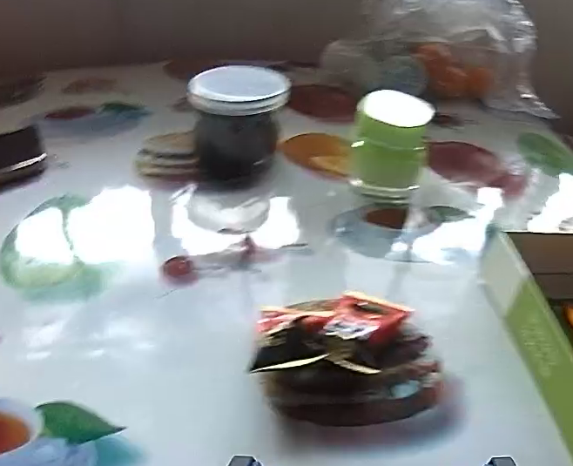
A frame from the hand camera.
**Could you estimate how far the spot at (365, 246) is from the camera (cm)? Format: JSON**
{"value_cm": 33.7}

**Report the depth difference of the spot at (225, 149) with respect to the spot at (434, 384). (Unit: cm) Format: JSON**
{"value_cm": 13.6}

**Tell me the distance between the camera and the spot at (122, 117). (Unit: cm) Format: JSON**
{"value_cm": 46.2}

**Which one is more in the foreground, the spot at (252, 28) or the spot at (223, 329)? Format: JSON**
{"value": "spot at (223, 329)"}

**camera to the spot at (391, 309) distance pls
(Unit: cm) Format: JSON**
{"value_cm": 28.2}

